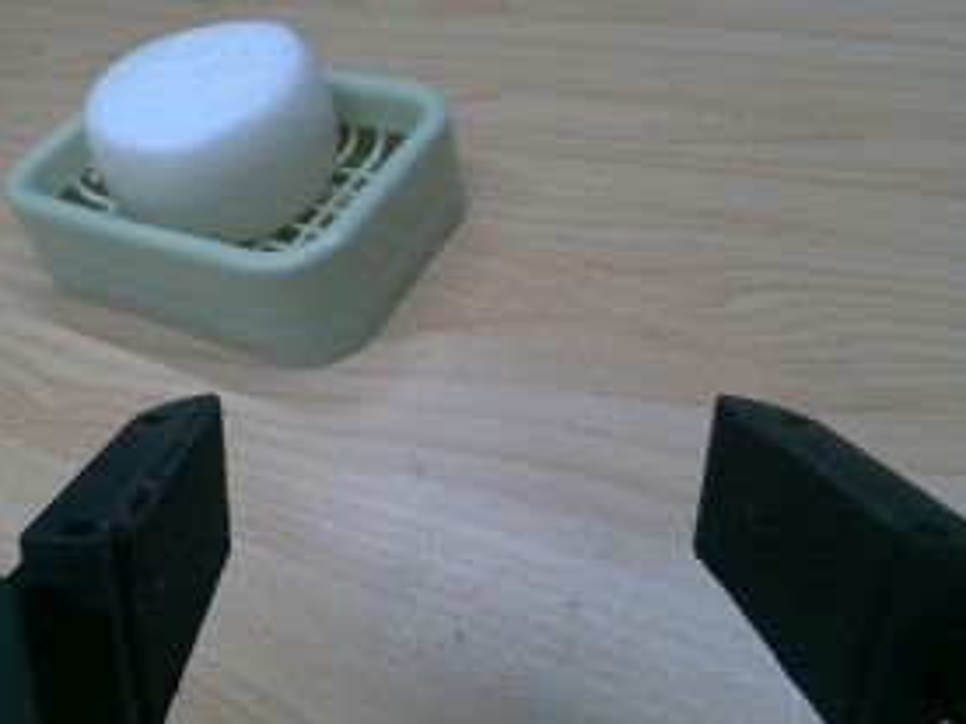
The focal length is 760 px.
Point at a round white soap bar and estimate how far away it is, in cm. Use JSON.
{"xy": [208, 113], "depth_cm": 18.8}
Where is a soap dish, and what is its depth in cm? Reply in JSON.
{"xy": [292, 295], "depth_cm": 18.2}
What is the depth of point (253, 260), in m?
0.178
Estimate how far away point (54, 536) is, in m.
0.068
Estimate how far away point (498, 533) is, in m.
0.162
